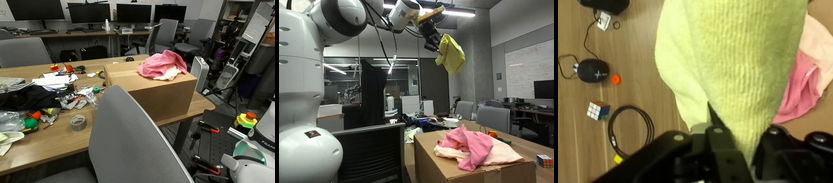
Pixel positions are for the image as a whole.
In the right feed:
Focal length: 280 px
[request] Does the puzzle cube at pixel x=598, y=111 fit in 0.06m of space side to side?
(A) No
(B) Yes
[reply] A
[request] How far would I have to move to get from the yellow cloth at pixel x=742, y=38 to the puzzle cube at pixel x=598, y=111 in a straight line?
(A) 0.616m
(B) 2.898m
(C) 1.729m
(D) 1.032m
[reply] D
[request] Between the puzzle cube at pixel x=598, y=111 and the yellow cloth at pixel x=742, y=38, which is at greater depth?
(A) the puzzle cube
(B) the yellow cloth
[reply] A
